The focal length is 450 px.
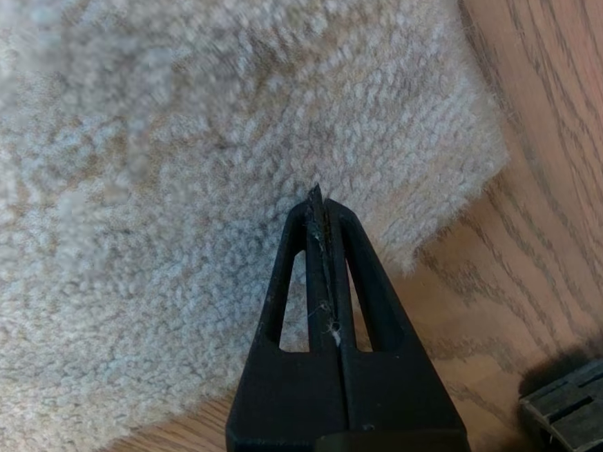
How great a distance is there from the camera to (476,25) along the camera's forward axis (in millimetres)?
146

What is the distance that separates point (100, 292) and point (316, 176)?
3.39 inches

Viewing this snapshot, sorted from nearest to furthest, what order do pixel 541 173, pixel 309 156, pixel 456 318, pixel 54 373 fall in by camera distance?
pixel 309 156 → pixel 54 373 → pixel 541 173 → pixel 456 318

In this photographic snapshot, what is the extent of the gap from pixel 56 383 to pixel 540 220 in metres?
0.219

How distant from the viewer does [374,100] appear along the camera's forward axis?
0.459 ft

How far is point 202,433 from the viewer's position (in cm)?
21.6

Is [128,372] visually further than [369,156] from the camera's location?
Yes

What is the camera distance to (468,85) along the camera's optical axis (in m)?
0.154

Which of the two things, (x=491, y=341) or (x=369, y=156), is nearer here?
(x=369, y=156)

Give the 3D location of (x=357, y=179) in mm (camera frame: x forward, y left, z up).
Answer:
(155, -19, 16)

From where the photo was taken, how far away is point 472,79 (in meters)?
0.154

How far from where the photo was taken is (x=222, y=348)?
0.175m

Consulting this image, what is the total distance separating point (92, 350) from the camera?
0.168 meters

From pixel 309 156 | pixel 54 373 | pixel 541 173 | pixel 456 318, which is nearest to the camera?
pixel 309 156

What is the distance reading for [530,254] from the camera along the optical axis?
0.222 m

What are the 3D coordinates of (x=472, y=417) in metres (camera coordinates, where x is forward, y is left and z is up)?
(0.281, -0.107, -0.120)

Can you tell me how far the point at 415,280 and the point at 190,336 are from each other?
102 millimetres

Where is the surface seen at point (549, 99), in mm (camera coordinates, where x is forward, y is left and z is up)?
(171, -92, 47)

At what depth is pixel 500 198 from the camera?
0.193 meters

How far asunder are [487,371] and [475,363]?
14 millimetres

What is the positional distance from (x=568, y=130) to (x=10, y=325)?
224 mm

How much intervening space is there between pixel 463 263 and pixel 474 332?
5.5 cm
